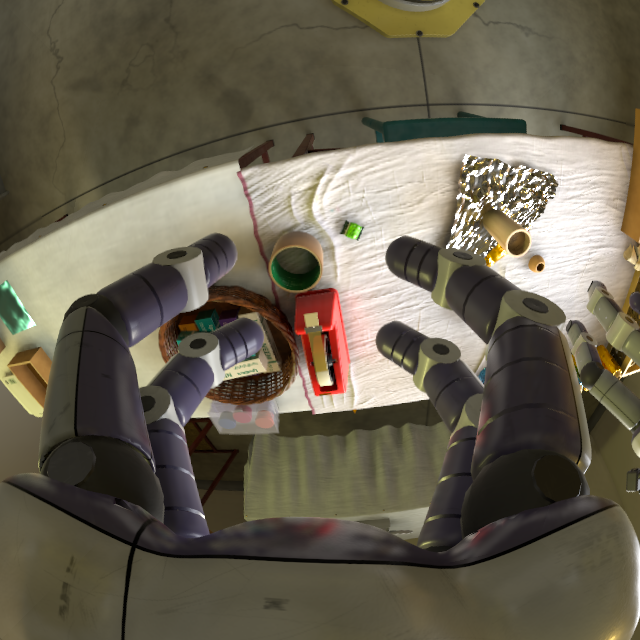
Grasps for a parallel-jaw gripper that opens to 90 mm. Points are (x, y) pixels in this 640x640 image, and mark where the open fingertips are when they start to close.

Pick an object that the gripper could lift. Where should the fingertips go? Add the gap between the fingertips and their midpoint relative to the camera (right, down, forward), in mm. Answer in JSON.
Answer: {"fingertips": [[522, 256], [547, 267]], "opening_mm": 72, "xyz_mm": [416, -112, 524]}

